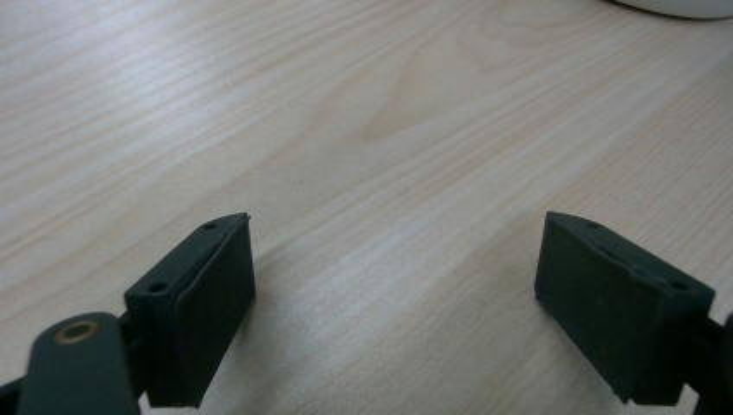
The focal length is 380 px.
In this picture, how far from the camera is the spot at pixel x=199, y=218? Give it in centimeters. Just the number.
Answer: 11.6
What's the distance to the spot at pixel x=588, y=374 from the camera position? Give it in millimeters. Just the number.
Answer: 95
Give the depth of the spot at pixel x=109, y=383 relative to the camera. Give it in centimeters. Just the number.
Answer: 4.8
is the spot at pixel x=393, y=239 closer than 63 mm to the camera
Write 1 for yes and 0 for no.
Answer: 0
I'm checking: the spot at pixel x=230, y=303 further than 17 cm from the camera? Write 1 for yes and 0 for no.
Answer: 0
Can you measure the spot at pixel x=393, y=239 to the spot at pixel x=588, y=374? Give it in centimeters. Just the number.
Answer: 6.2
